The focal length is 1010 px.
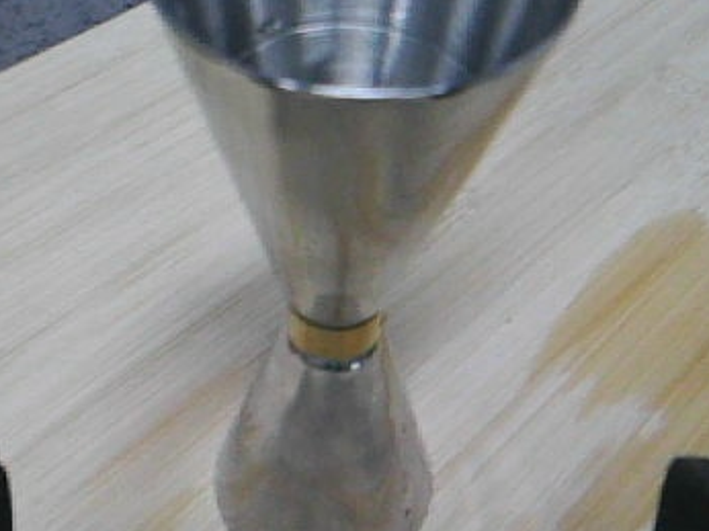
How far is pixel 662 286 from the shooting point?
231 mm

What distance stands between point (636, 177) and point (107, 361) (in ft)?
0.45

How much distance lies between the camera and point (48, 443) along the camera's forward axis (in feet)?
0.64

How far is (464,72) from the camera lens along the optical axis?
0.417ft

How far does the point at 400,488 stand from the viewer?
179mm

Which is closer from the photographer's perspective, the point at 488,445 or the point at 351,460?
the point at 351,460

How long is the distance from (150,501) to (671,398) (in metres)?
0.11

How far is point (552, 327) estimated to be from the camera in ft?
0.72

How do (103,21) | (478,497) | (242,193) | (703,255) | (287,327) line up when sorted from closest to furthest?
(242,193) < (287,327) < (478,497) < (703,255) < (103,21)

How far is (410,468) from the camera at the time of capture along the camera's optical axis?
0.593 ft

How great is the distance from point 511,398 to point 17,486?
0.320 feet

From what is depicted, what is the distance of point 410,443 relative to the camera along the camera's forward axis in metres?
0.18

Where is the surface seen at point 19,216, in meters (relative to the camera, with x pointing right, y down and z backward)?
(-0.077, -0.011, -0.231)

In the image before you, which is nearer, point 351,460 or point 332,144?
point 332,144

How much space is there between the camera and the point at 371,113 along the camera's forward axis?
9.3cm

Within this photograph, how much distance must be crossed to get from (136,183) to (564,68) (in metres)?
0.12

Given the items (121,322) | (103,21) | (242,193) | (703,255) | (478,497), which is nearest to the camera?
(242,193)

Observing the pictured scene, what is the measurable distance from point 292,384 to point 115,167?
0.11m

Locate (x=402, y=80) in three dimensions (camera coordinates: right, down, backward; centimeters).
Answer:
(0.6, -2.4, -13.2)

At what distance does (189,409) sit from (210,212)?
0.177 feet

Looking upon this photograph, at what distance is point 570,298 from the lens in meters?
0.23

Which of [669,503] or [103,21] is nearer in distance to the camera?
[669,503]

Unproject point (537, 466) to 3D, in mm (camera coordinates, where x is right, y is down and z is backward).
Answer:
(36, 39, -198)
